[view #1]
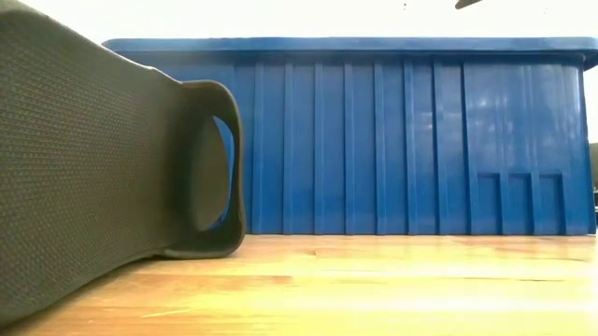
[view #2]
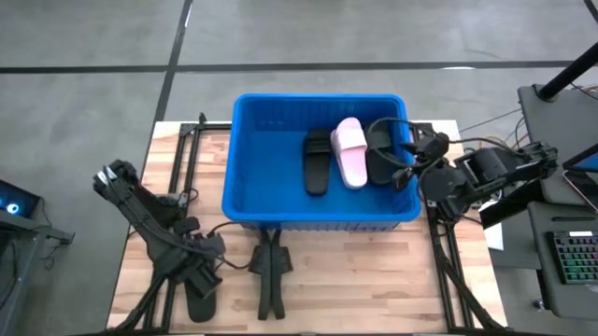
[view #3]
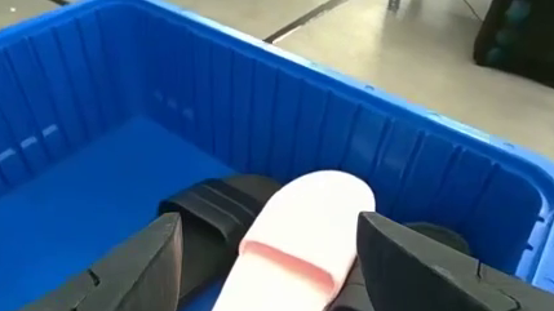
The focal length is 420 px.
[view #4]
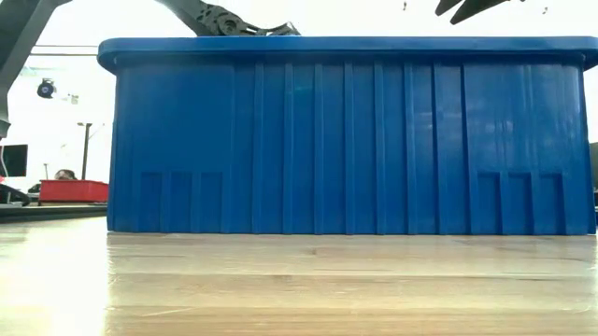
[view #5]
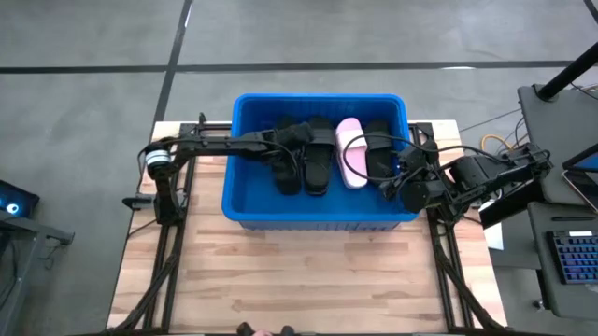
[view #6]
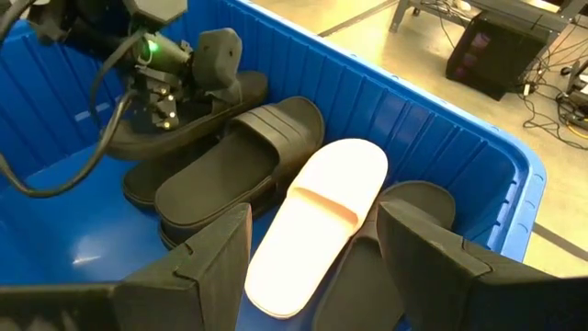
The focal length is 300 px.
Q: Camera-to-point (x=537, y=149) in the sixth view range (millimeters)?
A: The camera is separated from point (x=537, y=149) in the sixth view by 1990 millimetres.
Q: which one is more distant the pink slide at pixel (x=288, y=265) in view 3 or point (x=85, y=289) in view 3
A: Comparing how far the pink slide at pixel (x=288, y=265) in view 3 and point (x=85, y=289) in view 3 are from the camera, the farther is the pink slide at pixel (x=288, y=265) in view 3.
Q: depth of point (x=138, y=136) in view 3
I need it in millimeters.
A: Looking through the camera, point (x=138, y=136) in view 3 is about 636 millimetres away.
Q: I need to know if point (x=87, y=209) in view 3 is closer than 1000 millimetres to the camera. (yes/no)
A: yes
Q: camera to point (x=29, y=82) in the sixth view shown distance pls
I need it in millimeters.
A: From the lens, point (x=29, y=82) in the sixth view shown is about 385 millimetres away.
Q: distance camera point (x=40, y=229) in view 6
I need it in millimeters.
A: The depth of point (x=40, y=229) in view 6 is 397 millimetres.
